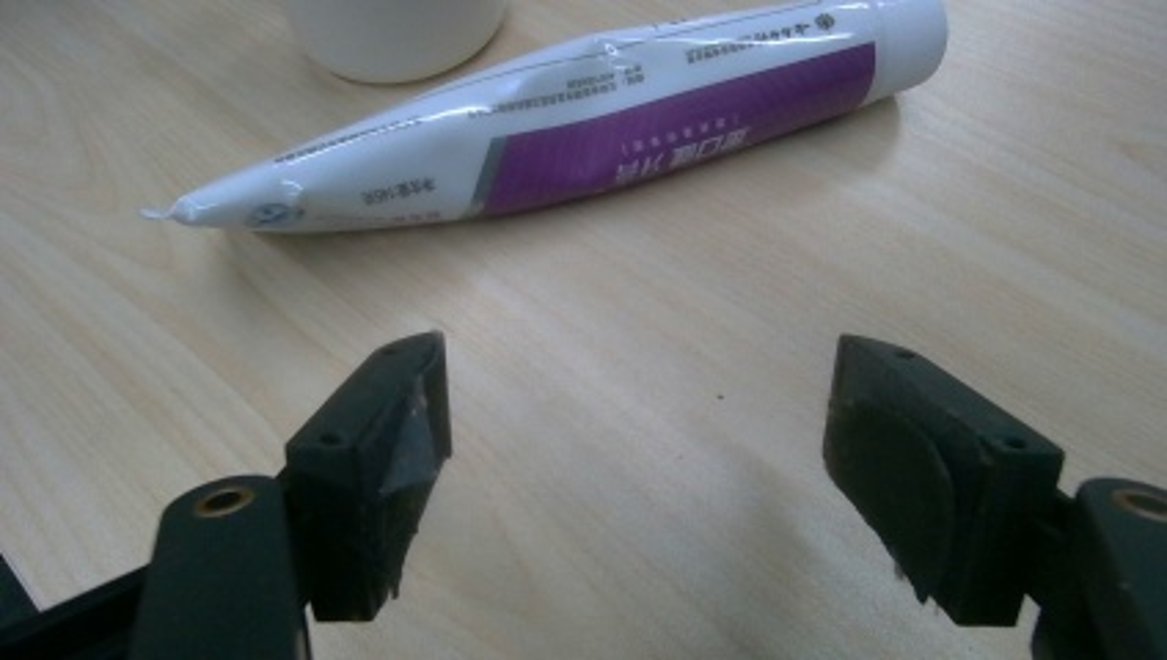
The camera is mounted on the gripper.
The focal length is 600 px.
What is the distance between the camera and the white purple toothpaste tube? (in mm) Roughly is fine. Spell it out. One hundred forty-seven millimetres
